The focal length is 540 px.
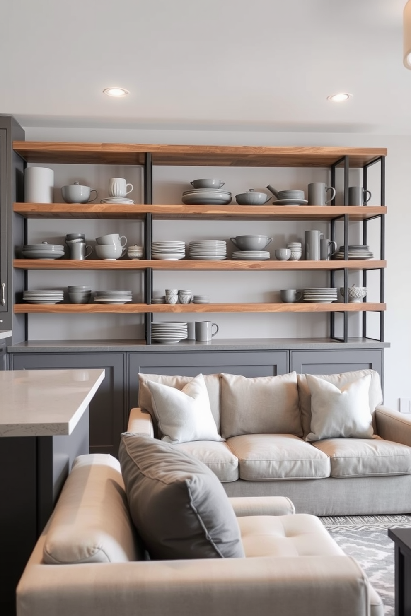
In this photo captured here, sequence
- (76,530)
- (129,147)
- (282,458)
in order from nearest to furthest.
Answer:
(76,530) → (282,458) → (129,147)

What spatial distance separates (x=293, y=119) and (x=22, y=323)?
7.98 feet

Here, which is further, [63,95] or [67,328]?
[67,328]

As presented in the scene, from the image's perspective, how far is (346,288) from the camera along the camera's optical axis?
3857 mm

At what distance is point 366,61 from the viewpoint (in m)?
2.82

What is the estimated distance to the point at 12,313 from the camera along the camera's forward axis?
358cm

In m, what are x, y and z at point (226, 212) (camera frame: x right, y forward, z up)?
(0.14, 3.73, 0.66)

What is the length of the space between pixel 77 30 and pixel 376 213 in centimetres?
235

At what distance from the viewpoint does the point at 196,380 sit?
3.17 metres

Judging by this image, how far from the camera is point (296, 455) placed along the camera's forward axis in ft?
9.25

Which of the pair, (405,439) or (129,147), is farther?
(129,147)

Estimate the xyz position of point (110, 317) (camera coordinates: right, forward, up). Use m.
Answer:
(-0.72, 4.05, -0.07)

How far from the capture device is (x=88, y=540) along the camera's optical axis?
1138mm

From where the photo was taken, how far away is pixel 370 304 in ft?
12.6

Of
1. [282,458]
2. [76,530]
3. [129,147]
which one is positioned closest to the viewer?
[76,530]

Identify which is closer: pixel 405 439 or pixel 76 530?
pixel 76 530

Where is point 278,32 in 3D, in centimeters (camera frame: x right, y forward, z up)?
(33, 247, 126)

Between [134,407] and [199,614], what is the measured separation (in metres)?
2.54

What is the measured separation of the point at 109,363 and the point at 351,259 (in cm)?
188

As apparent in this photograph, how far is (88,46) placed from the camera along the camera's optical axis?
262 cm

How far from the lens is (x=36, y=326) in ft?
13.1

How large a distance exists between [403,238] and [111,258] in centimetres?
224

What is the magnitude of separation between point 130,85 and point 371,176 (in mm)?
2059
